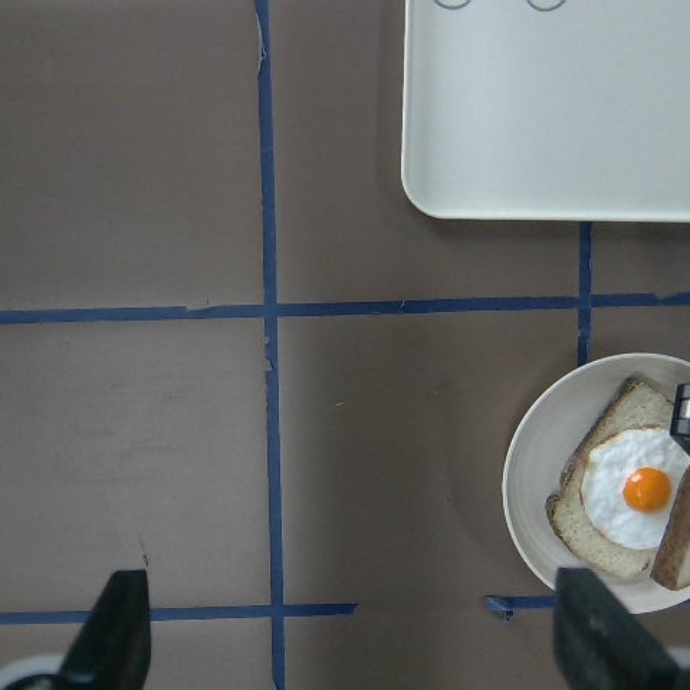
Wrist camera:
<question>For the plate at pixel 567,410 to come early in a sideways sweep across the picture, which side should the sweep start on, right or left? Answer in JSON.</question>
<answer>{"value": "right"}</answer>
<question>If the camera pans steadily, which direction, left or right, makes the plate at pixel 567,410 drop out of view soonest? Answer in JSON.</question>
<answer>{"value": "left"}</answer>
